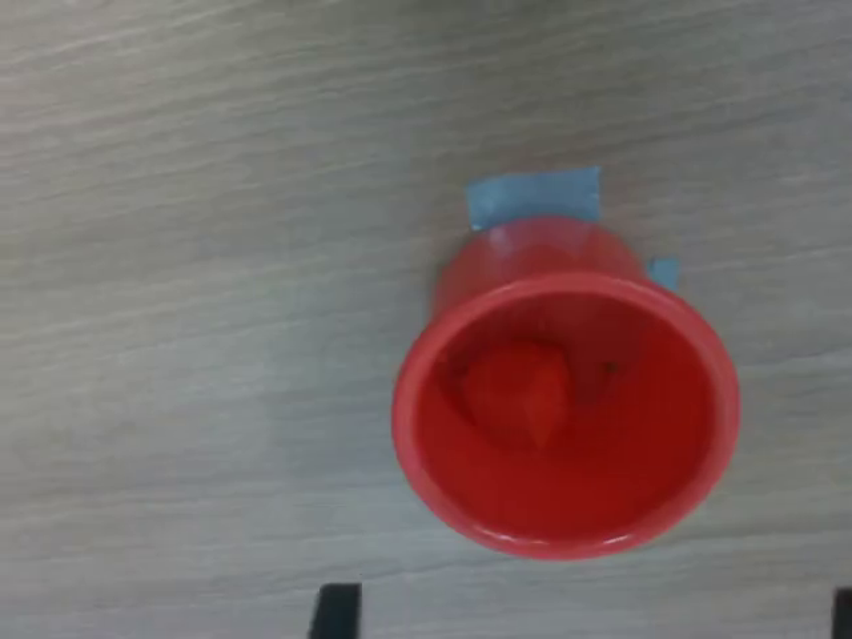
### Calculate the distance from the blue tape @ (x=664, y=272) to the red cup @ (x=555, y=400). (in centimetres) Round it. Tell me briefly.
~6 cm

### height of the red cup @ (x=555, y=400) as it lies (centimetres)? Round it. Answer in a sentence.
It's 8 cm tall.

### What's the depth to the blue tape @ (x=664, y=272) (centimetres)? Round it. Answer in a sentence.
The blue tape @ (x=664, y=272) sits about 28 cm away.

